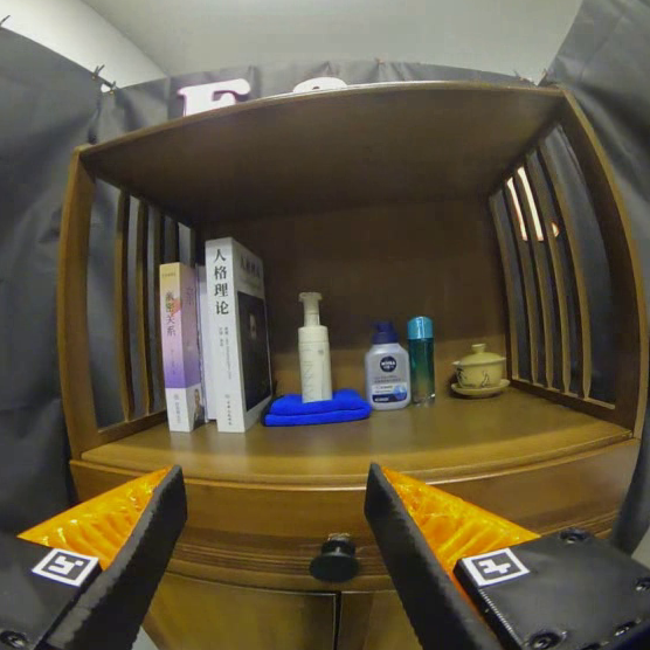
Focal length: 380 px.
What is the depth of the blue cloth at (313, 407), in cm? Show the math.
Physical span ~ 11.3 cm
Edges: (267, 412), (367, 403)
Apparent span = sqrt((367 - 267)**2 + (412 - 403)**2) = 100 px
Depth = focal length * physical span / apparent span = 380 * 11.3 / 100 = 42.9 cm
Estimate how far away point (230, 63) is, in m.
1.44
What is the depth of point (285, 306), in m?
0.54
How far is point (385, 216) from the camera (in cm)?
52.9
